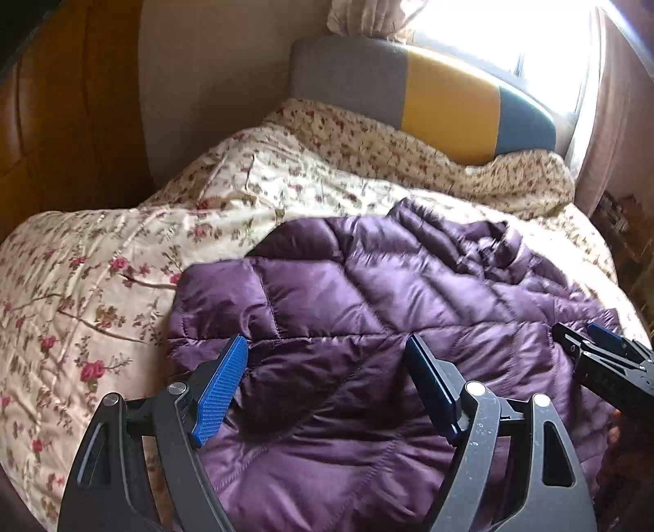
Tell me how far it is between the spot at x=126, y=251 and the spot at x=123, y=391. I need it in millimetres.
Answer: roughly 153mm
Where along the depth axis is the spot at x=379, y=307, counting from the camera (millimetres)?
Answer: roughly 146mm
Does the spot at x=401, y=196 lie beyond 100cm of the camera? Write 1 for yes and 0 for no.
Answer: 0
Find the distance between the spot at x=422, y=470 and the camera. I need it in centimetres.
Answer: roughly 9.2cm
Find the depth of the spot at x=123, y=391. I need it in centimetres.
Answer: roughly 11.9cm
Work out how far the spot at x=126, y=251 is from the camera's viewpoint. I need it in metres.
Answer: roughly 0.205m
